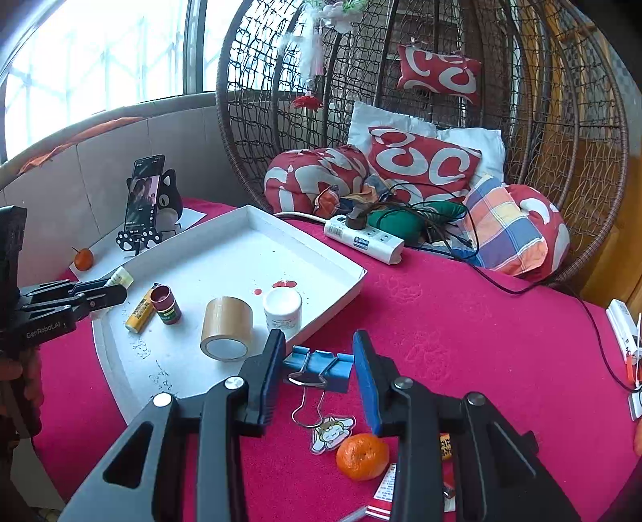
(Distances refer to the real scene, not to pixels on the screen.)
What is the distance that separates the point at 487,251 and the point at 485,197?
0.190 meters

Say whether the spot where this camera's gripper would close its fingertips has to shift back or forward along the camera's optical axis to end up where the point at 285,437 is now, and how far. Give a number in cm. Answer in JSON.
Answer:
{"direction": "forward", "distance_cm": 5.0}

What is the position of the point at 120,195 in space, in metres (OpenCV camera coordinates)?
(-0.469, -0.181, 0.427)

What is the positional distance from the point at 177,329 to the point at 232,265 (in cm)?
13.1

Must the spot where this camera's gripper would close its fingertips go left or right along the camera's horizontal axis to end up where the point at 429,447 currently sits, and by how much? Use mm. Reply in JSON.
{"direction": "right", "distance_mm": 27}

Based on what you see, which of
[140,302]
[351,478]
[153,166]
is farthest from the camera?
[153,166]

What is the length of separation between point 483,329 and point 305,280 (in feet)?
0.832

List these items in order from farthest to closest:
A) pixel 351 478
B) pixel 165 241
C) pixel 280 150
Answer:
pixel 280 150
pixel 165 241
pixel 351 478

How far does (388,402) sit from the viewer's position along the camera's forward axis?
0.069m

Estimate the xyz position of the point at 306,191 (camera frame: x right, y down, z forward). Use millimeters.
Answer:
(-25, -163, 484)

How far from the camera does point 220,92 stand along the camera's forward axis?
424 millimetres

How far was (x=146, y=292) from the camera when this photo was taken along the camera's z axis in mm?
297

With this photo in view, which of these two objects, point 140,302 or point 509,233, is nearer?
point 140,302

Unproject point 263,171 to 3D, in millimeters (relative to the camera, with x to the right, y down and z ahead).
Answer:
(-136, -246, 566)

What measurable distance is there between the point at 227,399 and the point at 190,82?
0.911 meters

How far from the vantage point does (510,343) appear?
24.4cm

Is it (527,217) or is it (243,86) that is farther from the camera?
(243,86)

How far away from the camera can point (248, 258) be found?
1.204 ft

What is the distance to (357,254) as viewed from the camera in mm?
390

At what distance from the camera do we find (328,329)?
0.276 meters

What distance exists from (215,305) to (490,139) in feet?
3.068

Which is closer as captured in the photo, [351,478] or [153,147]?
[351,478]

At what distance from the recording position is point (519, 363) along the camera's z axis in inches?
8.58

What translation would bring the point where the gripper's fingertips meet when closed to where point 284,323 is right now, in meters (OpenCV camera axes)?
(-0.032, 0.010, 0.090)

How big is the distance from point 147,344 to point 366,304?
0.917ft

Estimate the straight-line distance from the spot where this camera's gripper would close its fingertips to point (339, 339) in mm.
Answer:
144

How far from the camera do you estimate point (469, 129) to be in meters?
0.665
